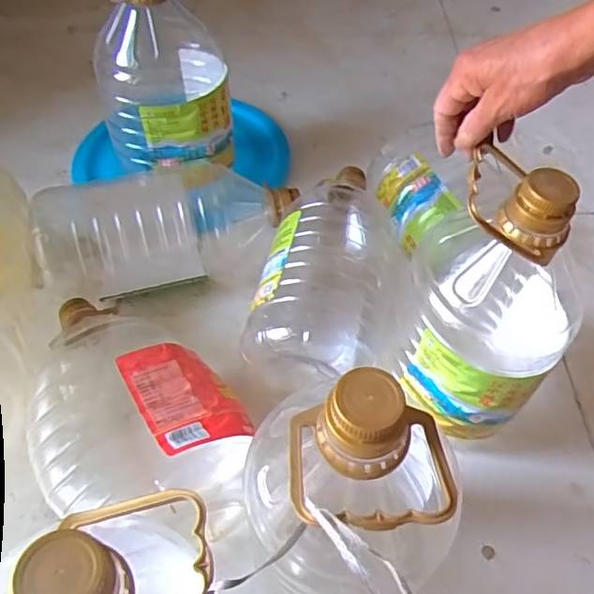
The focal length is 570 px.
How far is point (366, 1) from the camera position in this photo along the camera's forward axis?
50.32 inches

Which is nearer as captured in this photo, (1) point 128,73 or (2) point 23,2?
(1) point 128,73

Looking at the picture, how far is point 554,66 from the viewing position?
35.0 cm

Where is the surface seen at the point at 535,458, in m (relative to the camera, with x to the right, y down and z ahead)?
(0.266, 0.181, 0.640)

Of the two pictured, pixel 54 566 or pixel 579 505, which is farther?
pixel 579 505

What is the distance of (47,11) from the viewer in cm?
114.5

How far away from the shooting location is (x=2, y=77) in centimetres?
101.3

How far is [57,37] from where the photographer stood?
3.602 ft

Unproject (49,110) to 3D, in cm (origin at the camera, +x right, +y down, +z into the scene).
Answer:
(-41.7, -31.5, 96.4)

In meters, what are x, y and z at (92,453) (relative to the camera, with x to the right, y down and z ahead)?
(-0.192, 0.147, 0.536)

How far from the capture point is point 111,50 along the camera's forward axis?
0.643 m

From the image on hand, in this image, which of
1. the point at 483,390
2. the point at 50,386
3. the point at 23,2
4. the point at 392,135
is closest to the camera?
the point at 483,390

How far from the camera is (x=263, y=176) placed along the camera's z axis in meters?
0.903

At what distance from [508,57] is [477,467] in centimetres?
43.5

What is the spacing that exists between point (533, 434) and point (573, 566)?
0.455 ft

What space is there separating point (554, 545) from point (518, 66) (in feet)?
1.571

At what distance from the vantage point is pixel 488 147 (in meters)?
0.448

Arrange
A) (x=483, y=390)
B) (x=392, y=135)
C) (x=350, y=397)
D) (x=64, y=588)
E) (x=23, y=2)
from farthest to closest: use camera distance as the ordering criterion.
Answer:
(x=23, y=2), (x=392, y=135), (x=483, y=390), (x=350, y=397), (x=64, y=588)

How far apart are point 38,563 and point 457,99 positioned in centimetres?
37.5

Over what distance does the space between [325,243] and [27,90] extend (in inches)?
27.05

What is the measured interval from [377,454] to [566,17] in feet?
0.934

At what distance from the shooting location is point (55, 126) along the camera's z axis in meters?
0.948

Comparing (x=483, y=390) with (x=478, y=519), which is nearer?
(x=483, y=390)
